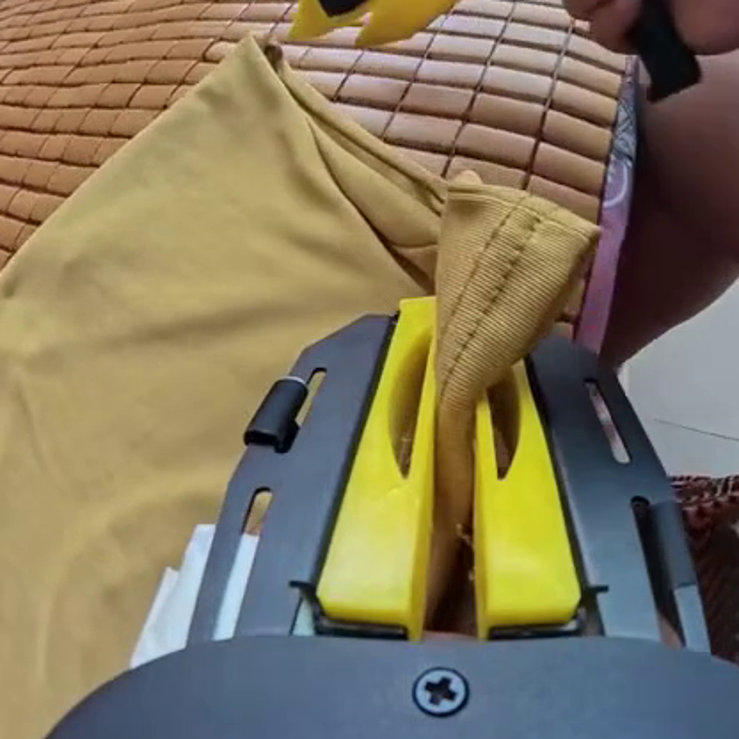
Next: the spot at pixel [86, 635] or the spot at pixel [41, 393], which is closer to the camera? the spot at pixel [86, 635]
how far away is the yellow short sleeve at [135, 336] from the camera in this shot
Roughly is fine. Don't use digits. eighteen centimetres
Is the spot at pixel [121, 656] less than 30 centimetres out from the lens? yes
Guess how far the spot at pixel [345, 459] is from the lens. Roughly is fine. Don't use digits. eight centimetres
